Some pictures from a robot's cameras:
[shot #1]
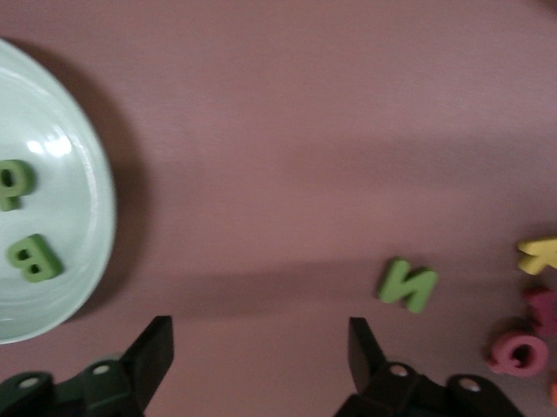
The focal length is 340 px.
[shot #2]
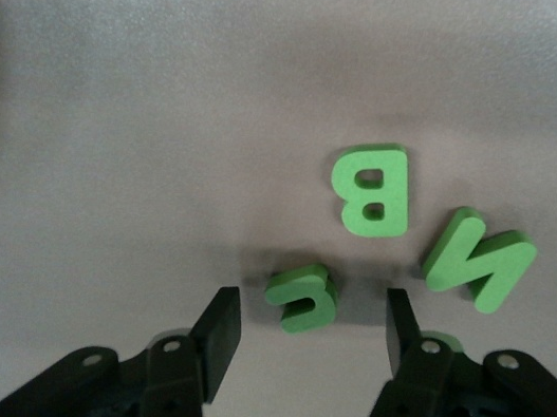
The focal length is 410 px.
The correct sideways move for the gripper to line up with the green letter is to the right.
